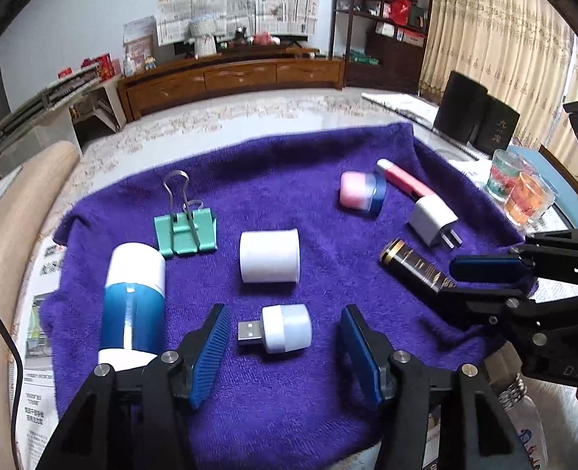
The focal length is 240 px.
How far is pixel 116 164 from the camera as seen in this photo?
24.5 centimetres

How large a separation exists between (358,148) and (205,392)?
0.23 meters

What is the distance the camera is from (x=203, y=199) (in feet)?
0.60

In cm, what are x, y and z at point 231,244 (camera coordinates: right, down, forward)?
(-3.7, 0.6, 15.6)

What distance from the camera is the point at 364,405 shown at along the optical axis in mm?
92

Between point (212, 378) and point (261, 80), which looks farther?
point (261, 80)

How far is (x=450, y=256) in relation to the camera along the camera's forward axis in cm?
15.5

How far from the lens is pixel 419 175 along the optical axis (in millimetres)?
212

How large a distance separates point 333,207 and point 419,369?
0.443 feet

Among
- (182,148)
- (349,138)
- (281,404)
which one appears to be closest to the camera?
(281,404)

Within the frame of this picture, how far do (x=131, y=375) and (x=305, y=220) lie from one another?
141 millimetres

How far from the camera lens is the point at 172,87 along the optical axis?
1394 mm

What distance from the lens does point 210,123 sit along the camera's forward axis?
30.7cm

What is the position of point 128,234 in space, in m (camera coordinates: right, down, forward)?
(-0.120, -0.002, 0.153)

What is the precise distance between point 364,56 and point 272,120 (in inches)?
87.62

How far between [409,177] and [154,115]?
1.88 m

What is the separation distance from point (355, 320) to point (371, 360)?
2.6cm

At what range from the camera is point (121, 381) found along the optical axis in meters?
0.06

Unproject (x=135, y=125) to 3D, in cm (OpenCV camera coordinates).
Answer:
(-109.8, -80.6, 136.7)

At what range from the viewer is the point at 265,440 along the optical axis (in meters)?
0.08

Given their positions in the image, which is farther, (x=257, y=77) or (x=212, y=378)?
(x=257, y=77)

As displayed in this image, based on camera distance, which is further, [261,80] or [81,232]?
[261,80]

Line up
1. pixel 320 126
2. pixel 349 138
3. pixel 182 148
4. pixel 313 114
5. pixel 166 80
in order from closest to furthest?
pixel 349 138, pixel 182 148, pixel 320 126, pixel 313 114, pixel 166 80
